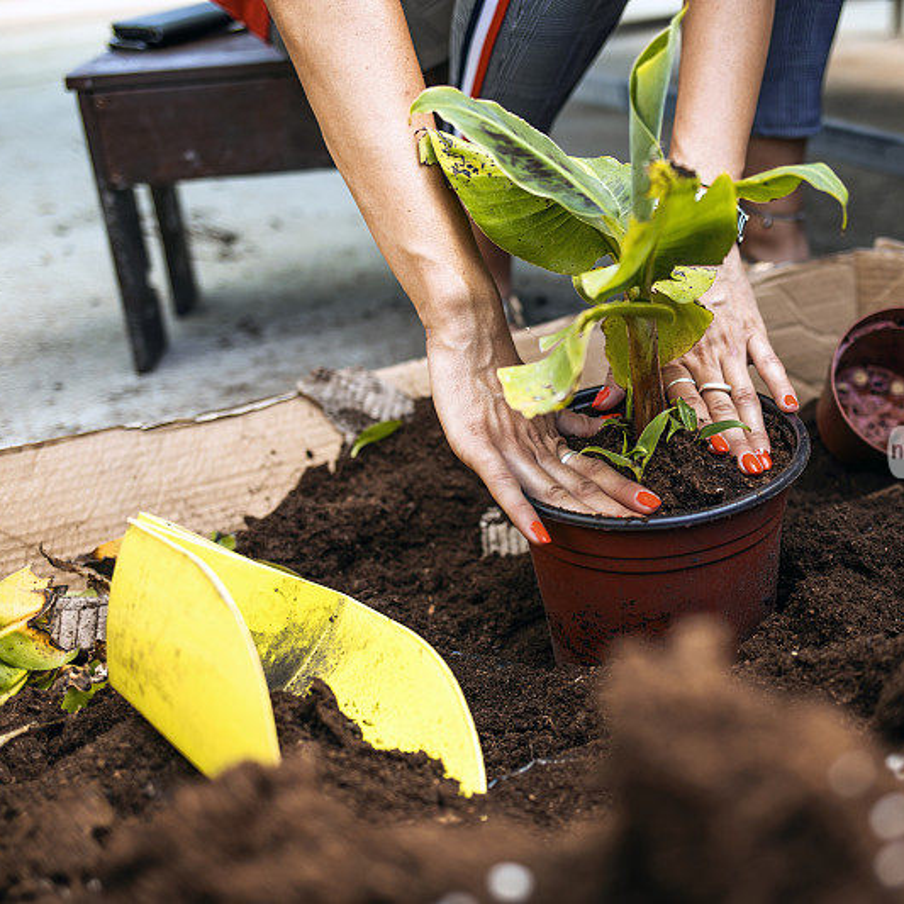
Question: How far does the yellow plastic trowel lie from the point of view of this shot?
Answer: 85.4 centimetres.

Question: Range to the plastic pot rim @ [692, 516]?
Answer: 83.1 centimetres.

Question: what depth is the small round pot @ [662, 563] at
Answer: 86.0 centimetres.

Question: Determine the distance from the yellow plastic trowel @ [262, 647] to the point at [484, 628].
Answer: 20.0 centimetres.

Question: For my depth test, please say which of the point at [484, 628] and the plant in pot @ [636, 346] is the farther object.
Answer: The point at [484, 628].

Question: Please determine whether the point at [207, 691] is closer to the camera than the point at [843, 553]. Reply YES or NO.
Answer: YES.

Question: Need depth of the point at [450, 301] from the camera.
Answer: 90.1 centimetres.

Question: What's the length of the vector from the small round pot @ [662, 563] to the plastic pot rim @ [692, 516]?
Answer: 4.5 centimetres.

